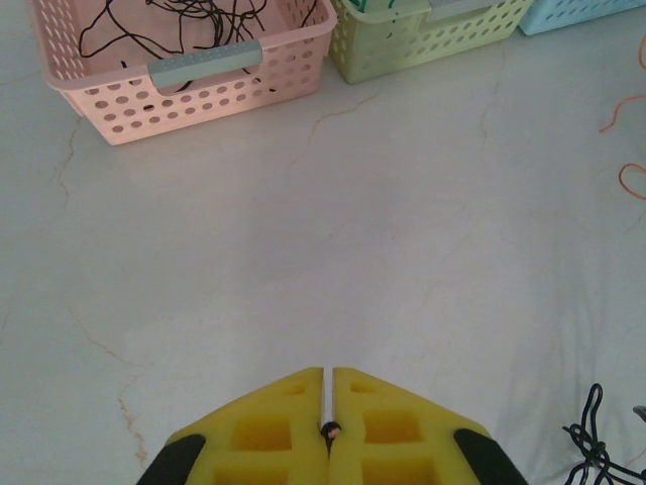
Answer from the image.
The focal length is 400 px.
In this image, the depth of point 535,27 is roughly 403 millimeters.
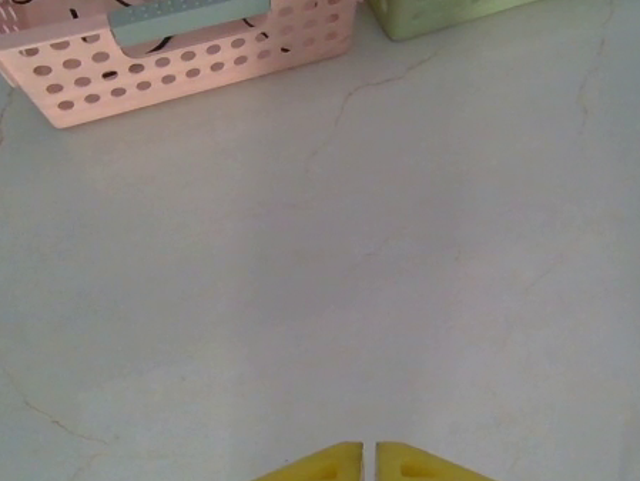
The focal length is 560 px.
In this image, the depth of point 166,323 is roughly 306 millimeters.
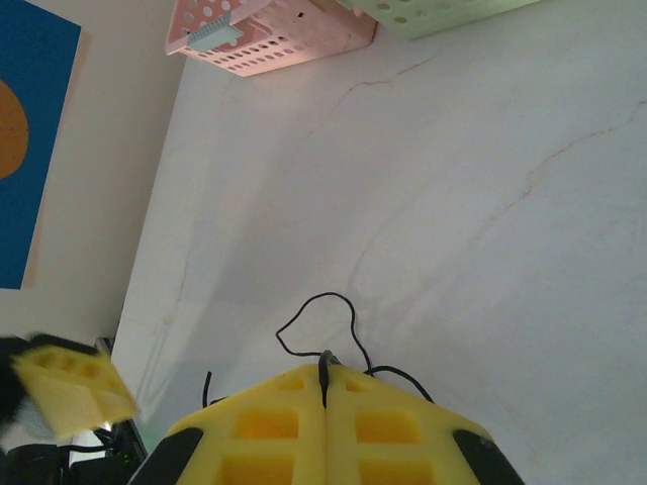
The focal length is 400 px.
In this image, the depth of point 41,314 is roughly 637 millimeters.
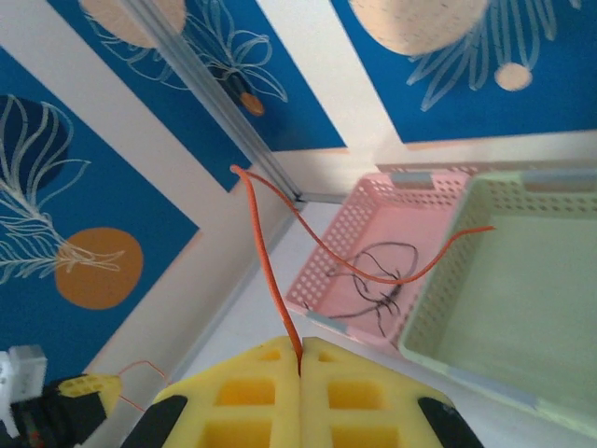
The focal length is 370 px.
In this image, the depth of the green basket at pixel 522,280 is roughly 477 millimeters.
